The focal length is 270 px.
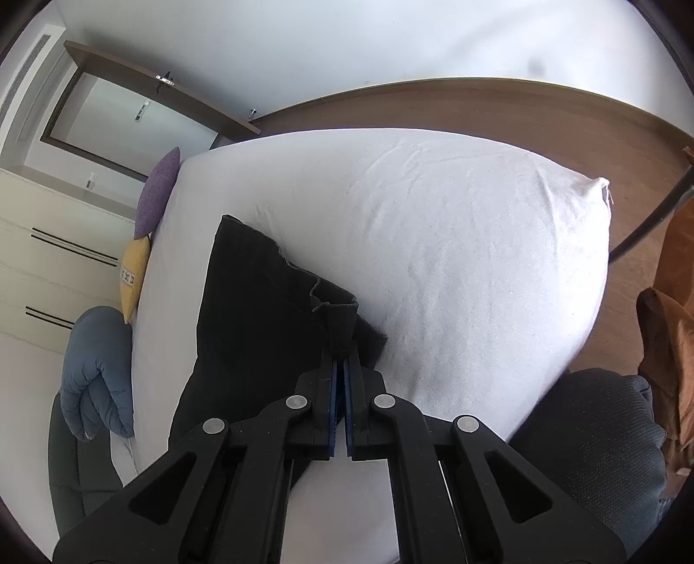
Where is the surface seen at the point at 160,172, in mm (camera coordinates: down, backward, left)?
(-490, -885, 800)

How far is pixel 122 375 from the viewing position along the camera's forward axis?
813 mm

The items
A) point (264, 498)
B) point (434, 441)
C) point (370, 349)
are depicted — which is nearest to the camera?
point (264, 498)

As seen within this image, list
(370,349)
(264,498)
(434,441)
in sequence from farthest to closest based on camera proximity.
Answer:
(370,349) → (434,441) → (264,498)

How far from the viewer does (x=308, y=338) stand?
0.454ft

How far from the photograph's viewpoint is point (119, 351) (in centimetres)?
92.1

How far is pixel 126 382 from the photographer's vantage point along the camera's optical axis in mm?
814

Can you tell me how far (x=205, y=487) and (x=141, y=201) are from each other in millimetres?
1298

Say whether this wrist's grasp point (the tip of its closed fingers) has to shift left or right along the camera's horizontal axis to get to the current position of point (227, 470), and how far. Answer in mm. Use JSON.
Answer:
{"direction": "left", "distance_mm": 34}

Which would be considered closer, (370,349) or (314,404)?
(314,404)

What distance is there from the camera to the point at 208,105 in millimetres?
1691

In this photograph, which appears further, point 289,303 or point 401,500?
point 289,303

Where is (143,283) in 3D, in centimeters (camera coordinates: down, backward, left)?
(-1.0, -94.7, 89.1)

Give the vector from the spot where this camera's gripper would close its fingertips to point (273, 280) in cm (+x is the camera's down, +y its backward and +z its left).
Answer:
(-4.0, -2.8, 4.4)

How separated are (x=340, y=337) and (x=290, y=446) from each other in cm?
5.0

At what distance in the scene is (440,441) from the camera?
63mm

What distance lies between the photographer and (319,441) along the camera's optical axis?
6.4 cm

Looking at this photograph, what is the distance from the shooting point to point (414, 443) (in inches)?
2.30

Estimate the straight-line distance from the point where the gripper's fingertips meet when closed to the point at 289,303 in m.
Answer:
0.046

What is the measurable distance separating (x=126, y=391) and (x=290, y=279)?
118.3cm

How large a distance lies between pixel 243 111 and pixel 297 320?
245.7 centimetres

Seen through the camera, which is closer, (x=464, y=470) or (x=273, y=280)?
(x=464, y=470)

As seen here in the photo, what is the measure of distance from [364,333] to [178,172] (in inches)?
47.91

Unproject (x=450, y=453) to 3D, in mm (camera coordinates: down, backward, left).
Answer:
(48, -61, -30)

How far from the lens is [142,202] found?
89.5 centimetres

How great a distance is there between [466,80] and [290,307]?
1307 millimetres
